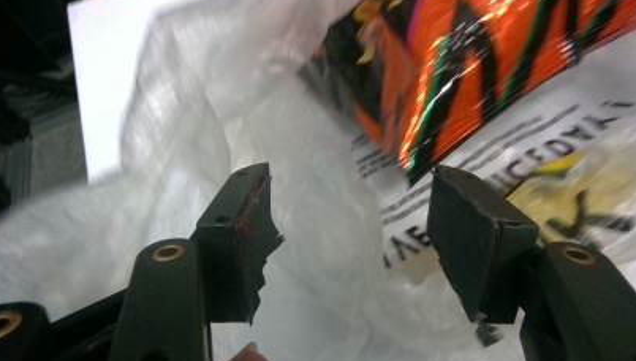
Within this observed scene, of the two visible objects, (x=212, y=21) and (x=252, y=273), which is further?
(x=212, y=21)

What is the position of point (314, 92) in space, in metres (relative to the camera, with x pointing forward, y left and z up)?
(0.247, 0.003, 0.063)

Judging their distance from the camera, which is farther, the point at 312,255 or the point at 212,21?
the point at 212,21

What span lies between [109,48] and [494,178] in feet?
1.123

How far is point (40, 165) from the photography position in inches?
43.09

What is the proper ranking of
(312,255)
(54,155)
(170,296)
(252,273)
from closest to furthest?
1. (170,296)
2. (252,273)
3. (312,255)
4. (54,155)

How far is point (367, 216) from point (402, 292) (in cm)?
4.6

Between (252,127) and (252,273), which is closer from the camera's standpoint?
(252,273)

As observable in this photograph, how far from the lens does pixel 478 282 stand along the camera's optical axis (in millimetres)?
75

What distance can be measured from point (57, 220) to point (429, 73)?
0.243m

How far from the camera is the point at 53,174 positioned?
1070mm

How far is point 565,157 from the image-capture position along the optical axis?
0.631 ft

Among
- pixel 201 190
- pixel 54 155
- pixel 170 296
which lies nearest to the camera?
pixel 170 296

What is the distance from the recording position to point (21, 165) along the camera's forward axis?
3.611 feet

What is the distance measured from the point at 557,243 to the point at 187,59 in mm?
300

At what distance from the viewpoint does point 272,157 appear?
0.747 feet

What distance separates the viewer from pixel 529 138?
20.5 cm

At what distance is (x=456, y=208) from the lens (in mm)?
86

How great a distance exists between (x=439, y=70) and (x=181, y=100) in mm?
196

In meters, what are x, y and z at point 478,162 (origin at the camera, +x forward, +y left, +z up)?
(0.202, -0.095, 0.011)

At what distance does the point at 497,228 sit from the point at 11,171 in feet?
4.722

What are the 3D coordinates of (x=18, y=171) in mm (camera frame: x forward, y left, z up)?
(1086, 959, 28)

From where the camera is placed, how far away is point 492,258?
0.070 meters
